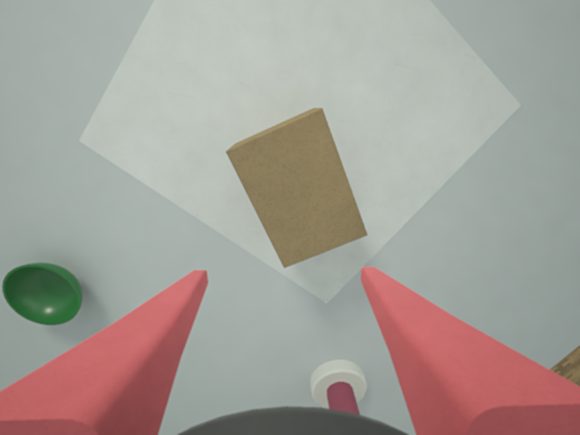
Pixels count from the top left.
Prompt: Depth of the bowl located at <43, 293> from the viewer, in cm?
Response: Roughly 38.9 cm

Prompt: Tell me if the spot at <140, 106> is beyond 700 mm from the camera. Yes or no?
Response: No

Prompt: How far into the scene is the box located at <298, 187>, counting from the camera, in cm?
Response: Roughly 28.3 cm

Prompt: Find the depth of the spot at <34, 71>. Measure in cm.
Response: Roughly 30.0 cm

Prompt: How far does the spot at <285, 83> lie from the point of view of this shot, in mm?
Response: Roughly 315 mm

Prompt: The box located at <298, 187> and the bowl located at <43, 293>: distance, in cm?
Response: Roughly 38.4 cm

